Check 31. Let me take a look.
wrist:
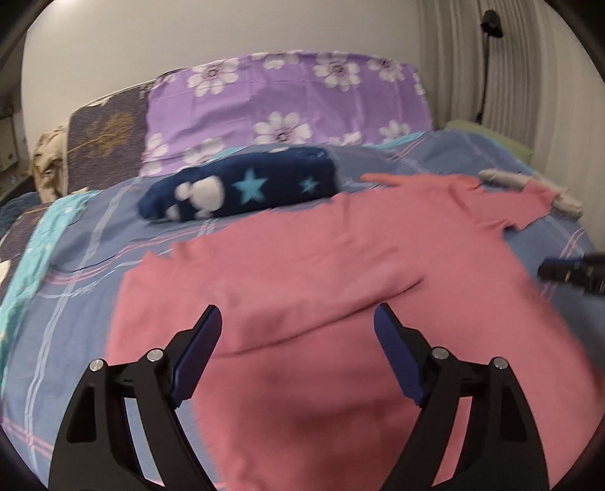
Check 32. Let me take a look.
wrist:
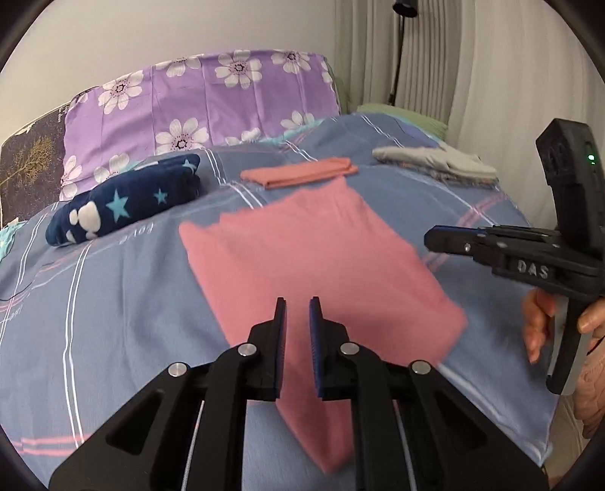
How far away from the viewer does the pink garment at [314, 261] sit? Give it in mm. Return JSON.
{"result_mm": 235}
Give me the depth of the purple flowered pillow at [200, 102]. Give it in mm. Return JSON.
{"result_mm": 832}
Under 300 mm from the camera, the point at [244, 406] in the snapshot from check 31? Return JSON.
{"result": true}
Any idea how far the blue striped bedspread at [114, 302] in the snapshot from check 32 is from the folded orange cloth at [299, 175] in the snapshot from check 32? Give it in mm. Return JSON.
{"result_mm": 359}
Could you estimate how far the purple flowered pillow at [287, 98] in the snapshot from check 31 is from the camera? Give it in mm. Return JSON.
{"result_mm": 873}
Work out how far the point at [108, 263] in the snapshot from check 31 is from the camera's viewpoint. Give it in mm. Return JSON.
{"result_mm": 298}
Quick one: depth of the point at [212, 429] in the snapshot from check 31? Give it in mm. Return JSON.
{"result_mm": 110}
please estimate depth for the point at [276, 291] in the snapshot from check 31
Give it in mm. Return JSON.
{"result_mm": 210}
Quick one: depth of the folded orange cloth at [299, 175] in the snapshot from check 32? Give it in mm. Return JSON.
{"result_mm": 412}
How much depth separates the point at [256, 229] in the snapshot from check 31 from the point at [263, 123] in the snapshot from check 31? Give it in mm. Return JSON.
{"result_mm": 574}
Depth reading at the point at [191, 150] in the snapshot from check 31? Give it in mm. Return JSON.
{"result_mm": 801}
